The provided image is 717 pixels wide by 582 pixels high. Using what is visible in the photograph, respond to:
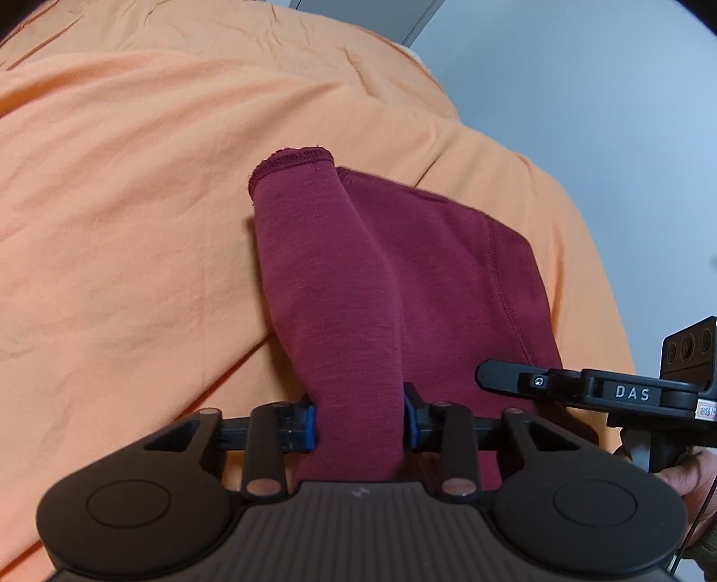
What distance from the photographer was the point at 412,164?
279 mm

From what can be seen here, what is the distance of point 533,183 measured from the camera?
0.401 metres

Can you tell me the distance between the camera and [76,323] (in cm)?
11.6

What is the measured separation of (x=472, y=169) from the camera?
325mm

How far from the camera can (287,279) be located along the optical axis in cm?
12.5

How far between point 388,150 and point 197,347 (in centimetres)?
22.4

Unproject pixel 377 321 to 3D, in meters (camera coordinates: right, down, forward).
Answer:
(0.005, 0.004, 0.114)

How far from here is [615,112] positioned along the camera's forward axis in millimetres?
902

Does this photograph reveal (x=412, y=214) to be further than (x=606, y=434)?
No

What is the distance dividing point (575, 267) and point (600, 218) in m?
1.028

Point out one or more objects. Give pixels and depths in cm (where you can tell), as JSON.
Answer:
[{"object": "maroon knit garment", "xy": [403, 278]}, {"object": "pale wall", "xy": [605, 112], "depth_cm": 94.8}, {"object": "orange bedsheet", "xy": [126, 215], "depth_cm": 14.6}]

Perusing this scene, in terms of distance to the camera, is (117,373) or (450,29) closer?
(117,373)

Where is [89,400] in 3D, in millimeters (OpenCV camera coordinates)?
(-125, 41, 111)

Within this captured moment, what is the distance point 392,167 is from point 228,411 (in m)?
0.225

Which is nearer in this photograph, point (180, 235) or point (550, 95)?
point (180, 235)

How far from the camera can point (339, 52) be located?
2.126 feet

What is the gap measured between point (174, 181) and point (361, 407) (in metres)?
0.171

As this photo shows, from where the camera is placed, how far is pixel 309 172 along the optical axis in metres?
0.138
